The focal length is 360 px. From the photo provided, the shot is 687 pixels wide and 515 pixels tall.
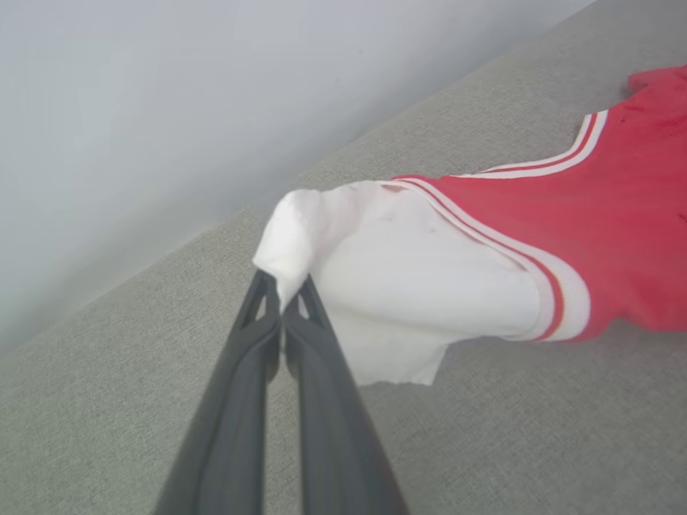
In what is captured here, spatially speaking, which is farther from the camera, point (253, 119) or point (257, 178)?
point (257, 178)

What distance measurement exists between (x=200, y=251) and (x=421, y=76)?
393mm

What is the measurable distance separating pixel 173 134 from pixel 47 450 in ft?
1.051

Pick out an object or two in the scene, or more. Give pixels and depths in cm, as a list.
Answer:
- pale wall [48,104]: 29.4 cm

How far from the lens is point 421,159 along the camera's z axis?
13.73 inches

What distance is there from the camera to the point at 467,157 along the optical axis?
0.340 metres

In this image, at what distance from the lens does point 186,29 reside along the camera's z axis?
0.313 meters

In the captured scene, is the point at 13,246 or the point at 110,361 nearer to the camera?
the point at 110,361

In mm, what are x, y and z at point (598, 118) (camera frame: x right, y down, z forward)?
(224, -122, 334)

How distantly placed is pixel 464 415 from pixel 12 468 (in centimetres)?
30.9

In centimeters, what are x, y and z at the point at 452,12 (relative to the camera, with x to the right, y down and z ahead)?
(13.7, -30.9, 45.4)

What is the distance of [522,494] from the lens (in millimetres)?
197

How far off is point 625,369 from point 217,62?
1.370ft

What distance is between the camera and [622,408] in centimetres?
21.5

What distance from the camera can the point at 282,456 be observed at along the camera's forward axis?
0.206 meters

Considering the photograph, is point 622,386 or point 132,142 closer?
point 622,386

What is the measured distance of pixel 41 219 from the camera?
1.207 ft

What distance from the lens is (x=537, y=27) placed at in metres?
0.551
